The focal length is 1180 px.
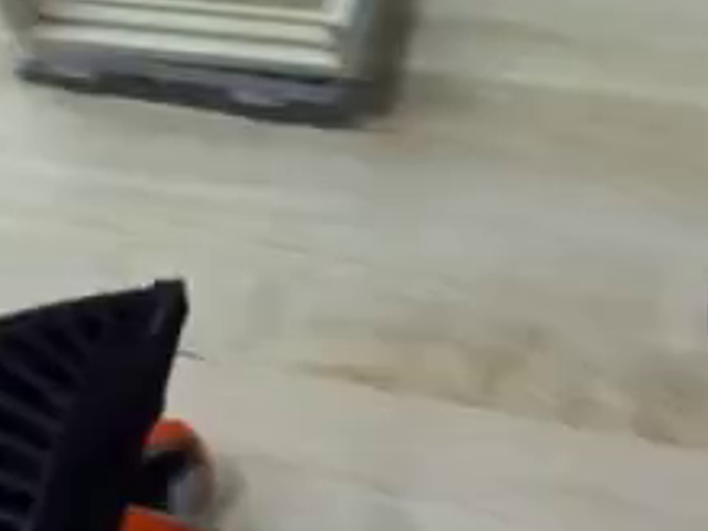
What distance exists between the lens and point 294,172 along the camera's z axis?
23.69 inches

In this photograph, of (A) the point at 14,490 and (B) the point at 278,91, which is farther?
(B) the point at 278,91

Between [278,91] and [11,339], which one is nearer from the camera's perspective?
[11,339]

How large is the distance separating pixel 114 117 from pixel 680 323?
0.316 metres

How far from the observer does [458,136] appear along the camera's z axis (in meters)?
0.598

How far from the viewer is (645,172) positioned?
56.9 cm

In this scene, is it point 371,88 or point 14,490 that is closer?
point 14,490

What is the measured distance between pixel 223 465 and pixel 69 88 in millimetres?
244

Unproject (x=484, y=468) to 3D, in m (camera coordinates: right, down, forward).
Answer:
(0.056, 0.087, 0.507)

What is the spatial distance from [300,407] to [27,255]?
168 millimetres

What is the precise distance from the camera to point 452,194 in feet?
1.904

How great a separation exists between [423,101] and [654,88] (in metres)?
0.120

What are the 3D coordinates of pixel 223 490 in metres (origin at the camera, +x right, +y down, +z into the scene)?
(-0.055, 0.097, 0.521)

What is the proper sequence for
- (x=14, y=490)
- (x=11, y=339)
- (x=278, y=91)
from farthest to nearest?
(x=278, y=91) > (x=11, y=339) > (x=14, y=490)

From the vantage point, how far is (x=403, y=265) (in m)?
0.564

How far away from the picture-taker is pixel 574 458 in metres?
0.502

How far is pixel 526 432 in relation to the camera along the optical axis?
0.512m

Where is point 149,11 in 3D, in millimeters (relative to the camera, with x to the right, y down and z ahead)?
(-104, -130, 604)

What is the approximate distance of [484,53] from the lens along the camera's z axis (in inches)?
24.52

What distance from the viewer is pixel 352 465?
518 millimetres

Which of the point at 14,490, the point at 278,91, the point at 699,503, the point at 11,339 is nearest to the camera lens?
the point at 14,490

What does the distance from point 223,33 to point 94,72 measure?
8.2cm

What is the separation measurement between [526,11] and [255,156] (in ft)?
0.550
